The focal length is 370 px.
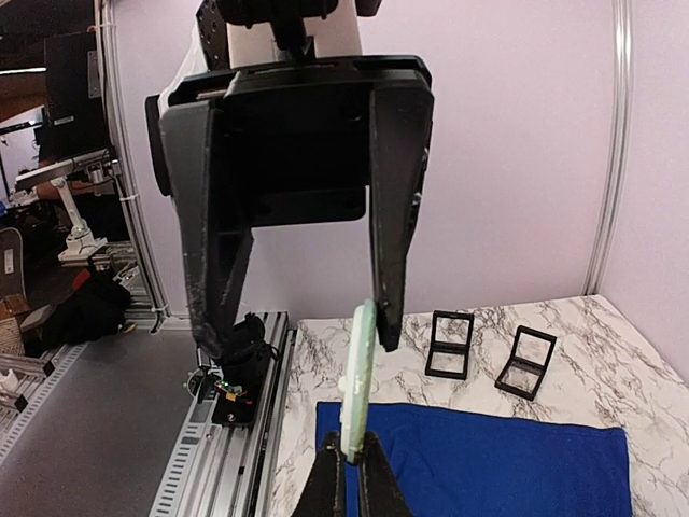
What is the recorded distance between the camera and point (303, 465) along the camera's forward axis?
7.6cm

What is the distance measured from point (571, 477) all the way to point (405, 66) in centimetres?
49.8

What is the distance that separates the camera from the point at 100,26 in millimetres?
495

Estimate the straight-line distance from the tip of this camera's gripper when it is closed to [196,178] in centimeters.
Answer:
8.7

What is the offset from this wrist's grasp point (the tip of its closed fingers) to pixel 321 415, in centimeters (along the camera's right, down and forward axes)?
(-3.7, 17.8, 40.9)

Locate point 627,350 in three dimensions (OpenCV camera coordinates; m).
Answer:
(0.537, 0.179, 0.543)

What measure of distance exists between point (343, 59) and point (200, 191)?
0.238 feet

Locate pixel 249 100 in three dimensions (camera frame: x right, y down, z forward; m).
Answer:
(-0.032, -0.051, 0.111)

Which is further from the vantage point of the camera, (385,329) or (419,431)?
(419,431)

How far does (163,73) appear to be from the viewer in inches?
22.23

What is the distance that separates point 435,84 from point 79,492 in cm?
87.4

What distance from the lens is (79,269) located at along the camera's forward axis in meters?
1.069

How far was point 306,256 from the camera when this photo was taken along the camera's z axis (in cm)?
73.5

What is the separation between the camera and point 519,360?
0.561 metres

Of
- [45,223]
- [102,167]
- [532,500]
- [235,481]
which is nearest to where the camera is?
[532,500]

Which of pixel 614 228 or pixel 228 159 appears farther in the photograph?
pixel 614 228

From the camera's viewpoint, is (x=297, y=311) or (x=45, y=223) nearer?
(x=297, y=311)

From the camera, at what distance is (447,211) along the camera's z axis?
2.262 feet

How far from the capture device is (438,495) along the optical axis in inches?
14.31

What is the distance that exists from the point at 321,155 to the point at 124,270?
111.5 centimetres

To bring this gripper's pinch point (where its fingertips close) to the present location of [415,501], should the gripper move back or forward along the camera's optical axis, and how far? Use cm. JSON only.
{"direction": "back", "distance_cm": 3.4}

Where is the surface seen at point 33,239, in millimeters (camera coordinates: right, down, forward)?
(-3115, -174, 2745)

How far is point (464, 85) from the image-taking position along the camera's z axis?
585 millimetres

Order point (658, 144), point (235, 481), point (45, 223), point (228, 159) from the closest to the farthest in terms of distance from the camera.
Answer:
1. point (228, 159)
2. point (235, 481)
3. point (658, 144)
4. point (45, 223)

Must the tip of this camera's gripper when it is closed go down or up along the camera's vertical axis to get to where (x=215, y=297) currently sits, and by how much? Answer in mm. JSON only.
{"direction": "up", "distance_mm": 42}

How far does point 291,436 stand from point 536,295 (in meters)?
0.625

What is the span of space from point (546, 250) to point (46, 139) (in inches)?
46.55
